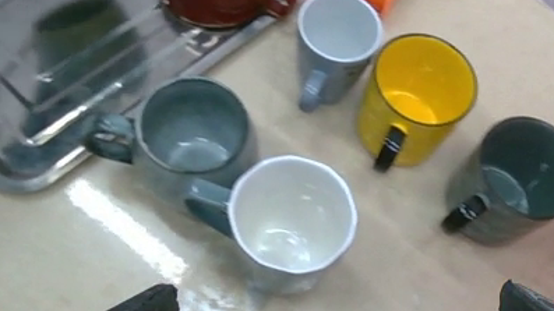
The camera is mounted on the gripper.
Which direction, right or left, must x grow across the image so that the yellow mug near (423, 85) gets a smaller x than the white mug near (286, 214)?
left
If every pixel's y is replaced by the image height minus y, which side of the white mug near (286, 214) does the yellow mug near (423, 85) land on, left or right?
right
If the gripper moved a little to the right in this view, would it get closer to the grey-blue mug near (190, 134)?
no
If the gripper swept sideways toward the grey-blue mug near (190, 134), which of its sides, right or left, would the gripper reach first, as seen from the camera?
right
